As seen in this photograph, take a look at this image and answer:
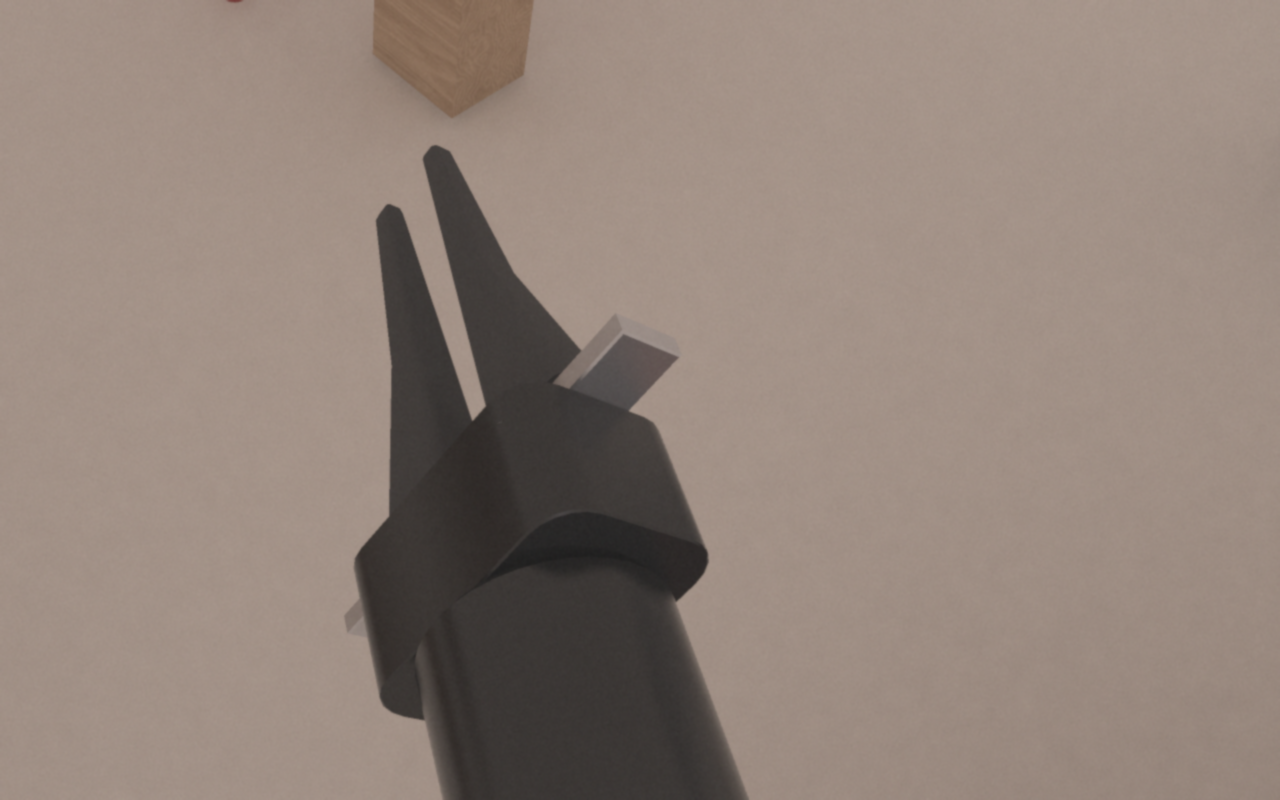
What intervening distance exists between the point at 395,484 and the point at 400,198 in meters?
1.260

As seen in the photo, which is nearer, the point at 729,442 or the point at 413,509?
the point at 413,509

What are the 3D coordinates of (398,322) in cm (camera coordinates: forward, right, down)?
(37.4, -5.9, -1.9)

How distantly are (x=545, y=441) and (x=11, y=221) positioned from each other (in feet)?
4.380

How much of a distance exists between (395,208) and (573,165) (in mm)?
1252

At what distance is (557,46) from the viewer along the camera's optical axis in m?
1.742

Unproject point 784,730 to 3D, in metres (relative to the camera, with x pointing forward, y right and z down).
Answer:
(1.300, 0.123, 0.282)

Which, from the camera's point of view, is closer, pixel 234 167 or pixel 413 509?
pixel 413 509

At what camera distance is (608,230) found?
5.229 ft

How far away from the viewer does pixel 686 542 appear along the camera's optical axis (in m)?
0.297

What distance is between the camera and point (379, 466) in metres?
1.385

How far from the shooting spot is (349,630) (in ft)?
1.131

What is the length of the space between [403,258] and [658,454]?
0.110 m

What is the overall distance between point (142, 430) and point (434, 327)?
1.068 m

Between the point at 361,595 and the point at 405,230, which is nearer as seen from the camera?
the point at 361,595

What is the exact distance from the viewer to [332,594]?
1304mm

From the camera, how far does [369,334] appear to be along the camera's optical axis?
1468 millimetres

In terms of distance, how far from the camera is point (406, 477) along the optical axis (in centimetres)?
34.5

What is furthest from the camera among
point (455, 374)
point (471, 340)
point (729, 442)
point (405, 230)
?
point (729, 442)

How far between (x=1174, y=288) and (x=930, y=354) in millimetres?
320

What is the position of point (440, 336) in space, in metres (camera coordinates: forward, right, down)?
(0.374, -0.049, -0.016)

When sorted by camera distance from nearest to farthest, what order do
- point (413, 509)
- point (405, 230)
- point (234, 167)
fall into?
point (413, 509)
point (405, 230)
point (234, 167)

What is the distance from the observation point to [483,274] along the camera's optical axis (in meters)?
0.349
